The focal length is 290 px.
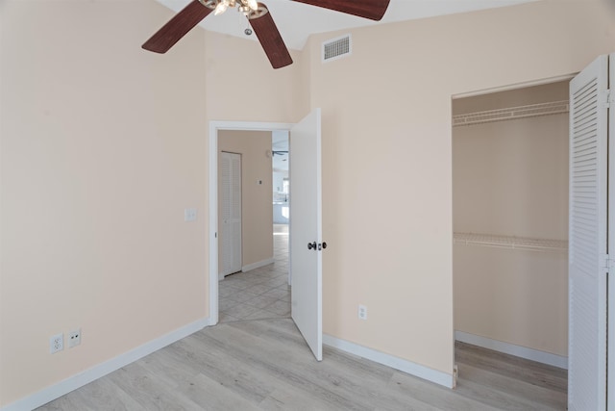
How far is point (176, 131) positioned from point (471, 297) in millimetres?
3071

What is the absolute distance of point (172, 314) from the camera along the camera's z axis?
8.63 ft

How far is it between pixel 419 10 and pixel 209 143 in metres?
2.11

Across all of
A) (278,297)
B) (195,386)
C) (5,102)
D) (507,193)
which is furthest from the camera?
(278,297)

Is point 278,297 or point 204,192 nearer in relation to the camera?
point 204,192

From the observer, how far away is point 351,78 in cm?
239

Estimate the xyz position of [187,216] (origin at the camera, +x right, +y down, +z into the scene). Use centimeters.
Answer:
(-114, 10, 275)

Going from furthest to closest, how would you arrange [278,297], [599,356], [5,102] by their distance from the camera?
1. [278,297]
2. [5,102]
3. [599,356]

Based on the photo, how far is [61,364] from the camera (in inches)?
76.4

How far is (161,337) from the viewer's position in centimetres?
253

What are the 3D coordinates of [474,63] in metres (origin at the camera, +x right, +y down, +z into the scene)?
(1.12, -0.95, 1.93)

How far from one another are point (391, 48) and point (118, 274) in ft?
8.99

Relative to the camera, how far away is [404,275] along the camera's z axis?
219 centimetres

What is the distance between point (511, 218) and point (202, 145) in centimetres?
286

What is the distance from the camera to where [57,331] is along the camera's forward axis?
1.92 metres

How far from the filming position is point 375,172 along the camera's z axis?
2289mm

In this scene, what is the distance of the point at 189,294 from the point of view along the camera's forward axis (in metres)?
2.78

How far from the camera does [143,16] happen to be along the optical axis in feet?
7.64

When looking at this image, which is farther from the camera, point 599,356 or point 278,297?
point 278,297

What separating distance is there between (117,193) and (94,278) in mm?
641

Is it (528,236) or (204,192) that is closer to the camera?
(528,236)

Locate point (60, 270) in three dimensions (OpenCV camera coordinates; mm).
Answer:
(-1659, 438, 1930)

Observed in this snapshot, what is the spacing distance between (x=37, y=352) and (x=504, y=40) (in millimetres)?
3580
